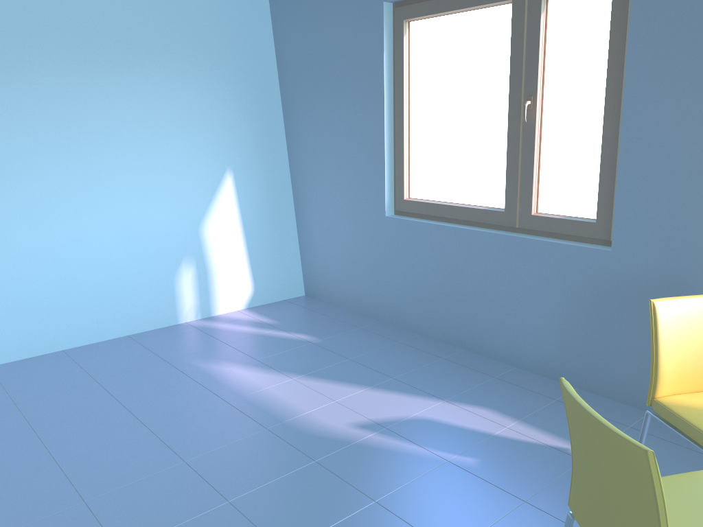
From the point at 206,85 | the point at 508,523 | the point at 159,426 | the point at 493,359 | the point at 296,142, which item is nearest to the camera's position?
the point at 508,523

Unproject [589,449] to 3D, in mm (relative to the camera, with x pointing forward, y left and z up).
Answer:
(1382, -540, -423)

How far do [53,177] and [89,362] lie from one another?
109 centimetres

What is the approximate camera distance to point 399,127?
12.1ft

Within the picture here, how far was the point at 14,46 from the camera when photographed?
3374 millimetres

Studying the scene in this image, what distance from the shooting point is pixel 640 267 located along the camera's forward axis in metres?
2.66

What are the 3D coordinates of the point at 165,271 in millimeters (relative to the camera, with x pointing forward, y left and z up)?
(3977, 1218, -52)

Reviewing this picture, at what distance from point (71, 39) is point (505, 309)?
9.60ft

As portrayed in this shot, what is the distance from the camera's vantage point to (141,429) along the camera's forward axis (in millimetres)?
2700

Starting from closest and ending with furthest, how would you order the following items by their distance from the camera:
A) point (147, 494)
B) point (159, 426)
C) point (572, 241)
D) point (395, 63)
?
point (147, 494), point (159, 426), point (572, 241), point (395, 63)

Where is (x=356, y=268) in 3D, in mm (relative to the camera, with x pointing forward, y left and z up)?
(4160, -35, -35)

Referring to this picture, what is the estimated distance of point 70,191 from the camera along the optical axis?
3584 mm

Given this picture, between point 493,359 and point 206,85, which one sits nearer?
point 493,359

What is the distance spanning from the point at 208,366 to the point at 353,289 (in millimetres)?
1231

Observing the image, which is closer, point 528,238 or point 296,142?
point 528,238

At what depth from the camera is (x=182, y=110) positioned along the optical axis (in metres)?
4.01

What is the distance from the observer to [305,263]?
461 centimetres

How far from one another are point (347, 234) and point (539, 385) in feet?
5.56

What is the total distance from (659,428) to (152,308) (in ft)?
9.77

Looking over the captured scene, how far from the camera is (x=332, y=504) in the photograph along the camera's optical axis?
215 centimetres

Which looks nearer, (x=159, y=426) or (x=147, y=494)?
(x=147, y=494)

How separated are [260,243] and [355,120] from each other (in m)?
1.16

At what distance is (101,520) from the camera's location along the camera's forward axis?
2092 millimetres
